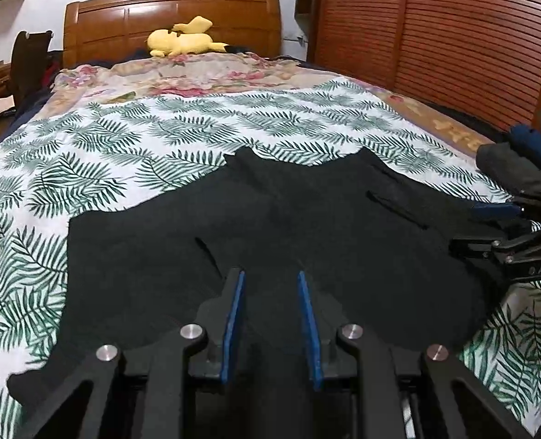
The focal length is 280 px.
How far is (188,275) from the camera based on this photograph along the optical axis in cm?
22.5

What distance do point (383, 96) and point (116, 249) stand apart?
863 millimetres

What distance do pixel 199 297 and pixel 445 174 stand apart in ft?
1.674

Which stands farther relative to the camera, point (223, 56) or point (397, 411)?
point (223, 56)

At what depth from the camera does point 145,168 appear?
1.383 feet

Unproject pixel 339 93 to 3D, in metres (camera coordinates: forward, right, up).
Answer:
(0.867, 0.235, 0.425)

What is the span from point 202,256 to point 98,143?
42.3 cm

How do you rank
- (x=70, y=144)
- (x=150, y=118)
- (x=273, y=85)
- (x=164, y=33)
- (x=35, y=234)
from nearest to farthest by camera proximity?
(x=35, y=234), (x=70, y=144), (x=150, y=118), (x=273, y=85), (x=164, y=33)

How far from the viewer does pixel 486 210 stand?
23.3 centimetres

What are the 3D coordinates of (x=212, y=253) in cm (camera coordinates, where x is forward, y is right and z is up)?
(23.5, -4.9, -2.9)

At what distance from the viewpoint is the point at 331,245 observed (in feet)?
0.830

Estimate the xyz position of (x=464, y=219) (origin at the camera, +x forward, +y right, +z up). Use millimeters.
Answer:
(277, 228, -3)

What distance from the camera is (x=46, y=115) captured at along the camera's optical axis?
702 mm

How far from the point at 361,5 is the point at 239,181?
136.7 centimetres

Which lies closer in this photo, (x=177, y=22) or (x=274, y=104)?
(x=274, y=104)

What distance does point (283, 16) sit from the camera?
1699mm

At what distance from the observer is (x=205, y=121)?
2.013ft

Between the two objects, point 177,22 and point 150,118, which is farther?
point 177,22

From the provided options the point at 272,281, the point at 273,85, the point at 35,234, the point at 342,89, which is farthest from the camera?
the point at 273,85

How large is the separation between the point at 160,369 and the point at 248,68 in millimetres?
1487

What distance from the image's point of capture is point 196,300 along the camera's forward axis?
20.8cm

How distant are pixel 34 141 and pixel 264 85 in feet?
2.656

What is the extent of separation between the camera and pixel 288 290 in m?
0.208
